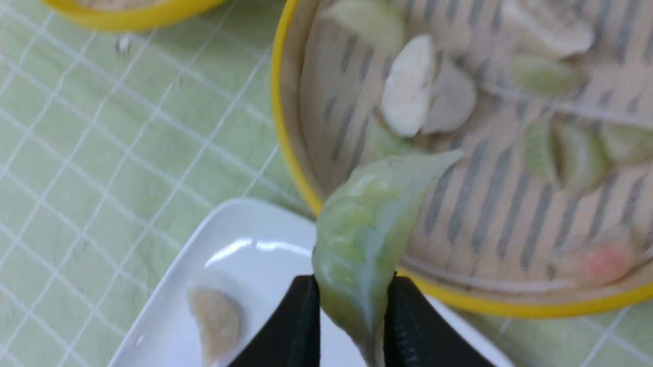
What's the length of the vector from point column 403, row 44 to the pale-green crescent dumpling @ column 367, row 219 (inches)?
That's roughly 7.5 inches.
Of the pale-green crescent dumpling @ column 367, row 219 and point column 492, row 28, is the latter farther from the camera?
yes
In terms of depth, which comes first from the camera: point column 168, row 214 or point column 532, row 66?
The nearer one is point column 532, row 66.
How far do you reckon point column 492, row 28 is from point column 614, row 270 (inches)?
Around 5.8 inches, point to point.
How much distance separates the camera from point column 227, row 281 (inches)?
12.6 inches from the camera.
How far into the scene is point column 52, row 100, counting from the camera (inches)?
Roughly 14.8 inches from the viewpoint.
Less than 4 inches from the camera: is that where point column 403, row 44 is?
no
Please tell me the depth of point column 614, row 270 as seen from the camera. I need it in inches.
Looks like 9.2 inches.
